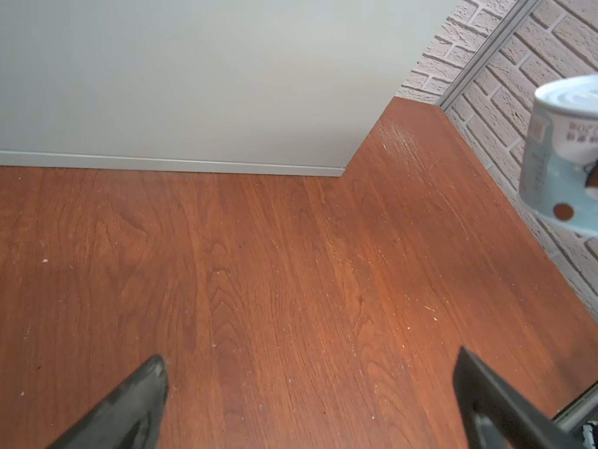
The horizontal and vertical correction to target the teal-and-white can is 5.3 inches right and 2.4 inches up.
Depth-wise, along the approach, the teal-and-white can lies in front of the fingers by 3.0 inches.
